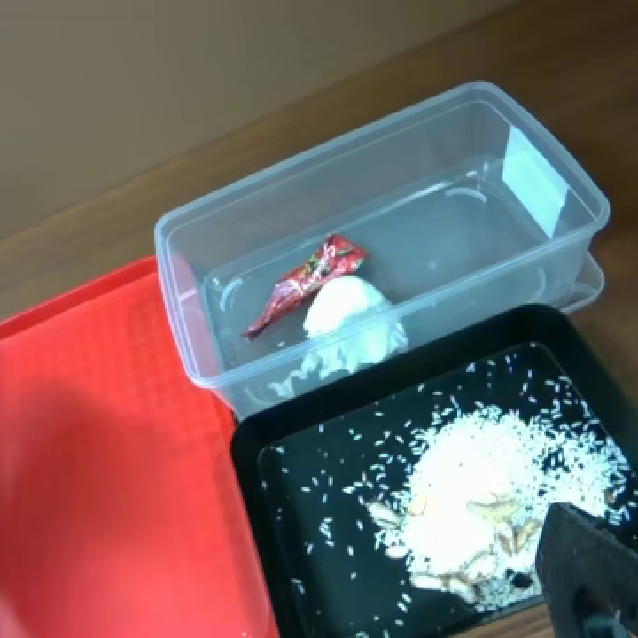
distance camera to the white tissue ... 47 centimeters
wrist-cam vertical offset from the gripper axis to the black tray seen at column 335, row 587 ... 27 centimeters down
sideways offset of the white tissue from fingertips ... 7 centimeters right
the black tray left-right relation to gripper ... Right
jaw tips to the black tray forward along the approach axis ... 21 centimeters
